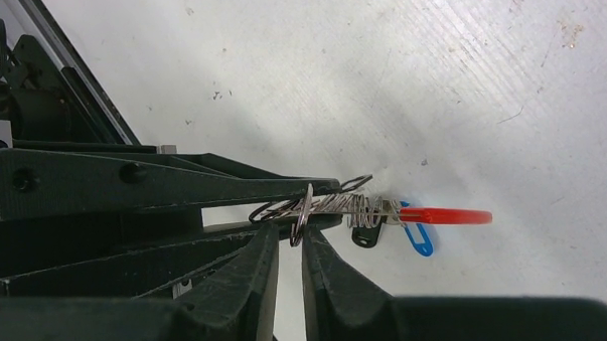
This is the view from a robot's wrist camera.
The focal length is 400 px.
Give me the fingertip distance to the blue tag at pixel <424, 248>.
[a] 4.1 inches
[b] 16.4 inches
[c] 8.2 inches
c
